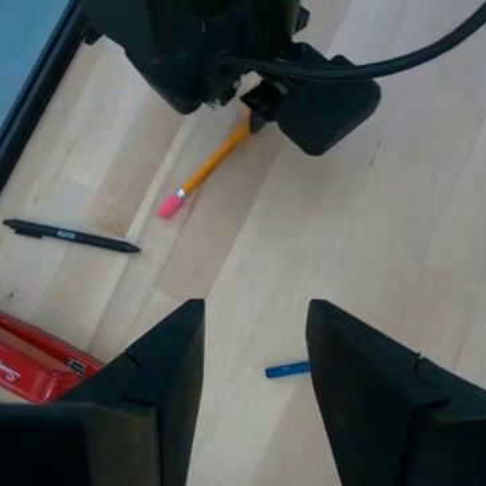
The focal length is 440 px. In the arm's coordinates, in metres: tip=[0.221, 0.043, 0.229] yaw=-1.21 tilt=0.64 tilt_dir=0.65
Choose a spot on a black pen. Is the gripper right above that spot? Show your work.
Black pen: pixel (74, 236)
Going straight down, the gripper lands at: (299, 349)
Offset right in the picture ≈ -0.199 m
Offset up in the picture ≈ 0.103 m
Picture right, in the arm's axes = (cos(yaw), sin(yaw)) = (cos(-1.21), sin(-1.21)) = (0.353, -0.936)
Picture up, in the arm's axes = (-sin(yaw), cos(yaw)) = (0.936, 0.353)
Move = offset right · picture right + offset up · picture up = -0.199 · (0.353, -0.936) + 0.103 · (0.936, 0.353) = (0.026, 0.223) m
Target = tip + move = (0.221, 0.043) + (0.026, 0.223) = (0.247, 0.266) m
Distance to move = √(0.026² + 0.223²) = 0.225 m
Lined up (within 0.02 m)? 0.225 ≥ 0.02, so no
